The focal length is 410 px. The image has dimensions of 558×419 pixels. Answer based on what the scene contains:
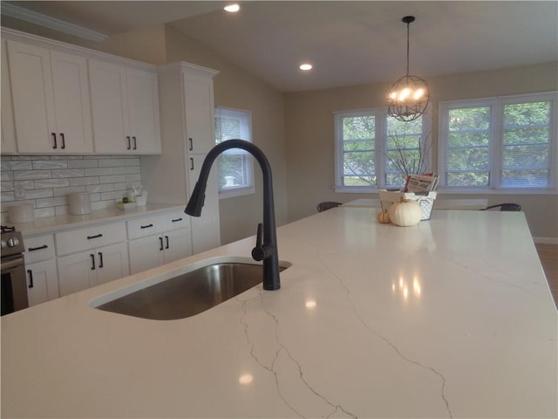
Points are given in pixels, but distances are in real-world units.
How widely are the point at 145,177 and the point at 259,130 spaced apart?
2.59 meters

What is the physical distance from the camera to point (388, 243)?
182 cm

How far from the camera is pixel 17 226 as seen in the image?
2855 mm

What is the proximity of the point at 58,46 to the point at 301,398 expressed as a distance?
3365 millimetres

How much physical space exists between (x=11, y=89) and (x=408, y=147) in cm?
524

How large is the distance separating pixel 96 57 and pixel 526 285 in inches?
138

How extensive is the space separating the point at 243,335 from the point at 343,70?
5.59 meters

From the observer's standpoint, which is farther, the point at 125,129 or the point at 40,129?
the point at 125,129

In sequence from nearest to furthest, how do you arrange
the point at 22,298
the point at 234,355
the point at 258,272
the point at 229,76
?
the point at 234,355, the point at 258,272, the point at 22,298, the point at 229,76

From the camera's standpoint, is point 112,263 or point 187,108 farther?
point 187,108

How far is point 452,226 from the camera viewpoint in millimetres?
2219

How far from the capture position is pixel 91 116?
3.40 m

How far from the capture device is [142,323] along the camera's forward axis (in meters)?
0.98

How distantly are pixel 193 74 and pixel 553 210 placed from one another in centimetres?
517

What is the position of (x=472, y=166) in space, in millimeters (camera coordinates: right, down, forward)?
(2884, -642, 6027)

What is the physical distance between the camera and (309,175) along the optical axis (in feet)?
23.3

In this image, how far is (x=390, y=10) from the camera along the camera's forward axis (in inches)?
164

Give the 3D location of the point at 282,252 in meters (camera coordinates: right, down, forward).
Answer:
(0.01, 0.18, 1.68)

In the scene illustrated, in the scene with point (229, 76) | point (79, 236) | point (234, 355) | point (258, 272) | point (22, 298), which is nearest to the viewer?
point (234, 355)

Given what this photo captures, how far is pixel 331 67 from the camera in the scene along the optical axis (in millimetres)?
5812

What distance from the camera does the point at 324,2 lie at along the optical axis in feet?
13.3

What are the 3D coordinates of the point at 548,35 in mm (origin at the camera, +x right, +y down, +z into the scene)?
(3099, -1998, 4656)

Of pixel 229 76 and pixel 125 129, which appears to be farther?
pixel 229 76
